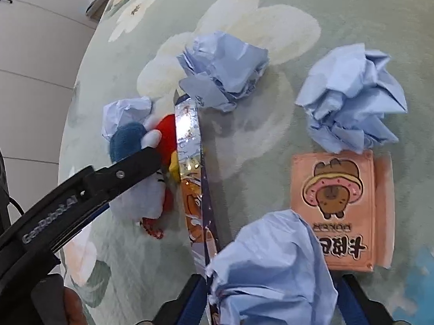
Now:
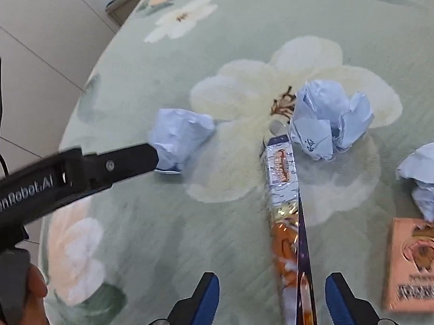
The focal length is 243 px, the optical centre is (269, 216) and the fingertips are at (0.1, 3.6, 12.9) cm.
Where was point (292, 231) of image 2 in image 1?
[195, 186]
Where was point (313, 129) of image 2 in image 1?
[195, 85]
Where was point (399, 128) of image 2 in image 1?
[315, 53]
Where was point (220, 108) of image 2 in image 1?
[156, 87]
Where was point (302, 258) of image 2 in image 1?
[206, 213]
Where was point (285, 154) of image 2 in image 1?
[189, 110]
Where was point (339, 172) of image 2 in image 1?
[248, 118]
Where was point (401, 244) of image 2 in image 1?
[302, 187]
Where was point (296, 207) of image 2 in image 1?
[198, 161]
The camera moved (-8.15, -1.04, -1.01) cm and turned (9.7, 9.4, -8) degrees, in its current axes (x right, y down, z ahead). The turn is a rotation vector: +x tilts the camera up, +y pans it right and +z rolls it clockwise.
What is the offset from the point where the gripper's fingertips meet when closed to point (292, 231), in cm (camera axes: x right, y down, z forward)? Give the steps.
In image 1: (195, 186)
Lens distortion: small
Corrected for the turn = (195, 186) rotated by (-9.7, -9.4, 8) degrees = (152, 213)
Shift in x = 152 - 292 = -140 px
Pixels from centre = 152 - 269 = -117 px
Depth = (focal length * move right - pixels from centre * move ahead) / shift = (243 * (-8.15) - (-117) * (-1.01)) / (-140) = (-1980.45 - 118.17) / (-140) = -2098.62 / (-140) = 15.0 cm
Right of the camera = (x - centre x) * depth / focal length = (292 - 269) * 15.0 / 243 = 1.4 cm
Down from the camera = (y - centre y) * depth / focal length = (231 - 216) * 15.0 / 243 = 0.9 cm
Offset = (right, down, depth) - fingertips = (1.4, 0.9, 15.0) - (0.1, 3.6, 12.9) = (1.3, -2.7, 2.1) cm
Would the fingertips close on that exact spot? no
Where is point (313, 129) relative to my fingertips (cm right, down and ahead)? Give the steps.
In image 1: (195, 85)
Lens distortion: large, but it has little effect on this depth
Corrected for the turn = (195, 85) rotated by (-9.7, -9.4, 8) degrees = (173, 117)
Shift in x = 173 - 313 = -140 px
Pixels from centre = 173 - 269 = -96 px
Depth = (focal length * move right - pixels from centre * move ahead) / shift = (243 * (-8.15) - (-96) * (-1.01)) / (-140) = (-1980.45 - 96.96) / (-140) = -2077.41 / (-140) = 14.8 cm
Right of the camera ~ 2.9 cm
Down from the camera ~ -5.7 cm
Offset = (right, down, depth) - fingertips = (2.9, -5.7, 14.8) - (0.1, 3.6, 12.9) = (2.8, -9.3, 1.9) cm
Would the fingertips close on that exact spot? no
